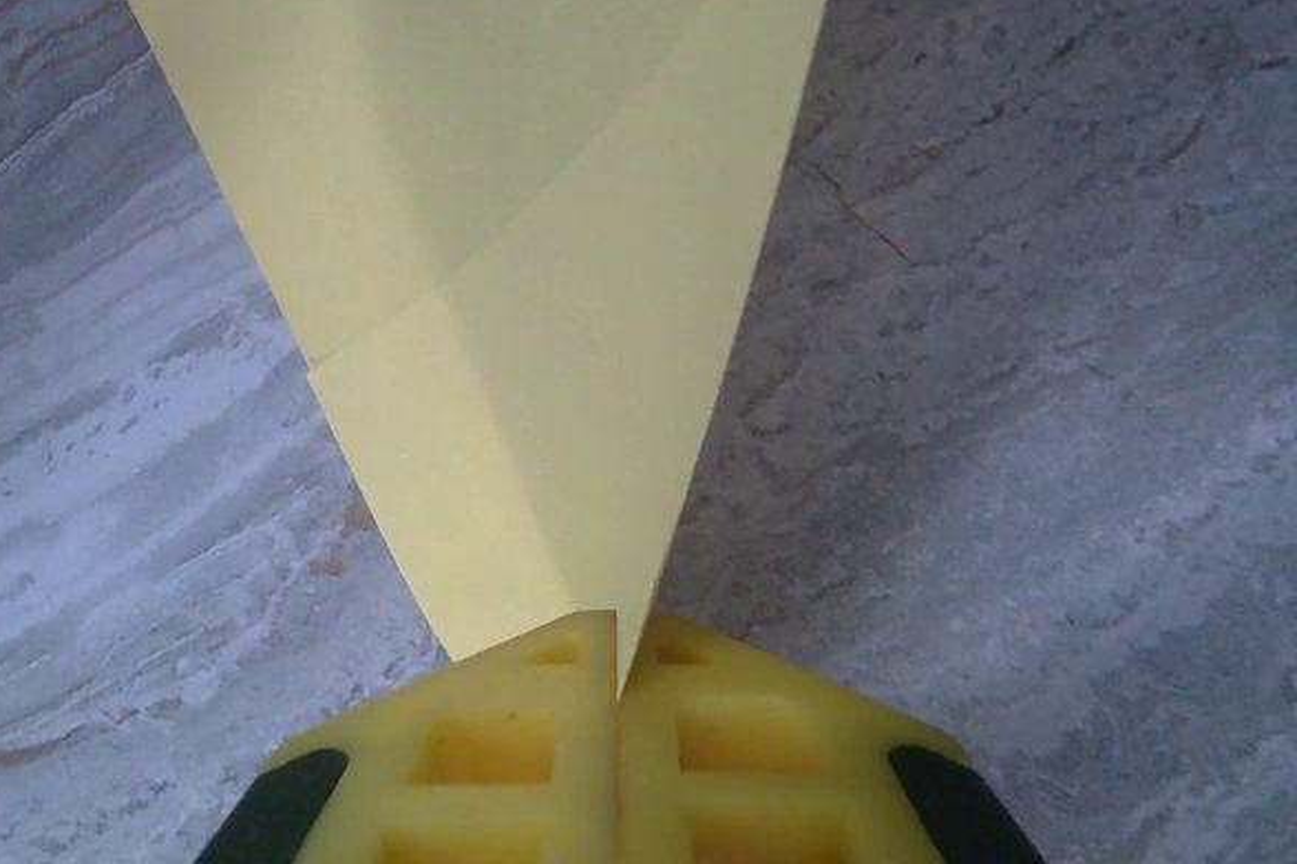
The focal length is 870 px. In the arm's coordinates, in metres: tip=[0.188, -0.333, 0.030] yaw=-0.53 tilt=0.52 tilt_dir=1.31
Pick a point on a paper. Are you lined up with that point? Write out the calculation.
Paper: at (484, 51)
Spot straight below the gripper: (630, 625)
Error right in the picture ≈ -0.017 m
Error up in the picture ≈ 0.071 m
Picture right, in the arm's axes = (cos(yaw), sin(yaw)) = (cos(-0.53), sin(-0.53)) = (0.863, -0.506)
Picture up, in the arm's axes = (-sin(yaw), cos(yaw)) = (0.506, 0.863)
Move = error right × picture right + error up × picture up = -0.017 × (0.863, -0.506) + 0.071 × (0.506, 0.863) = (0.021, 0.070) m
New position = tip + move = (0.188, -0.333) + (0.021, 0.070) = (0.209, -0.263) m
Distance to move = √(0.021² + 0.070²) = 0.073 m
Lined up (within 0.02 m)? 0.073 ≥ 0.02, so no
